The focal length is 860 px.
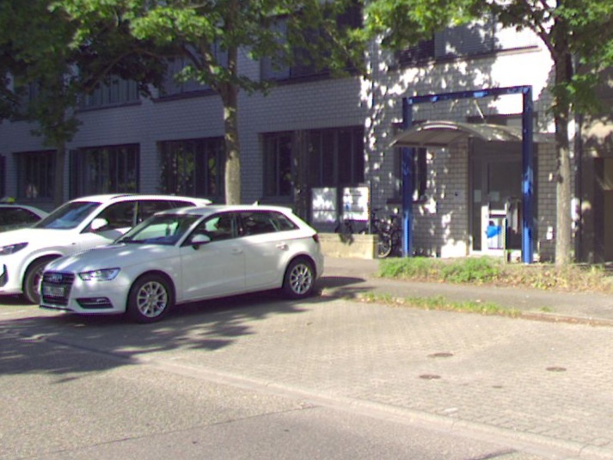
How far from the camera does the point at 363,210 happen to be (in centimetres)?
1989

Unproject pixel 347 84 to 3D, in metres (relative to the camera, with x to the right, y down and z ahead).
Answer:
(1.22, -3.97, 24.02)

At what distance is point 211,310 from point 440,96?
994cm

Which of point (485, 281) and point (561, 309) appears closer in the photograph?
point (561, 309)

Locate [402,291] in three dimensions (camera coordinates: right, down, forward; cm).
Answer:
(143, 86, 1248)

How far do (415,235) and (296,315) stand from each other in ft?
37.9

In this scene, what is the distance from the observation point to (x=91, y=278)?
429 inches

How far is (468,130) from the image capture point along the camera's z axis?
20.4 meters

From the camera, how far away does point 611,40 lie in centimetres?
1178

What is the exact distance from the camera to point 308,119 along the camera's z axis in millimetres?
25266

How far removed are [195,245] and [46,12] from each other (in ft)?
27.1

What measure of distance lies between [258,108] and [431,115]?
6.91 meters

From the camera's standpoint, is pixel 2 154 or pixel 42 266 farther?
pixel 2 154

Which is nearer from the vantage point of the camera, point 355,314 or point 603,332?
point 603,332

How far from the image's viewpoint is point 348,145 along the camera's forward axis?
91.4 ft

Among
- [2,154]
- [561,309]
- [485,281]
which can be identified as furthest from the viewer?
[2,154]

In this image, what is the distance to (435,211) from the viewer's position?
21.8m

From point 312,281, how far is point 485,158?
897 cm

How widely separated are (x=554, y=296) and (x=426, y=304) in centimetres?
174

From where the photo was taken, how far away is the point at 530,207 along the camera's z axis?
18.0m

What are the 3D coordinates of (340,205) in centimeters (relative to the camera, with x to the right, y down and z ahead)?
(84, -58, 2041)

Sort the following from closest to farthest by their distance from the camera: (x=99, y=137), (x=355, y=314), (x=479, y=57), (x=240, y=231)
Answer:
(x=355, y=314), (x=240, y=231), (x=479, y=57), (x=99, y=137)

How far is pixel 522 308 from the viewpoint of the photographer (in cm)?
1067
